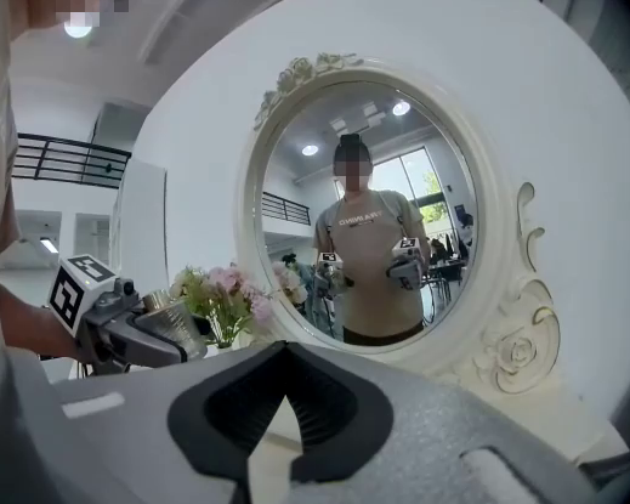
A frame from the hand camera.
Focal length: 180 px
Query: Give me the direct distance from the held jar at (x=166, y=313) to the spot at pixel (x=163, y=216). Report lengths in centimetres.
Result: roughly 103.0 centimetres
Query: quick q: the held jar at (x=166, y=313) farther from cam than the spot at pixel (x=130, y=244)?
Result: no
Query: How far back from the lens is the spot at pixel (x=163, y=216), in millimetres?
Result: roughly 843 millimetres
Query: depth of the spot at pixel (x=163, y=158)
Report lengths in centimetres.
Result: roughly 93.5 centimetres
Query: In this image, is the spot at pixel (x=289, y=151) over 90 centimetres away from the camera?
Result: no
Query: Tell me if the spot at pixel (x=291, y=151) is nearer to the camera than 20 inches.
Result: yes
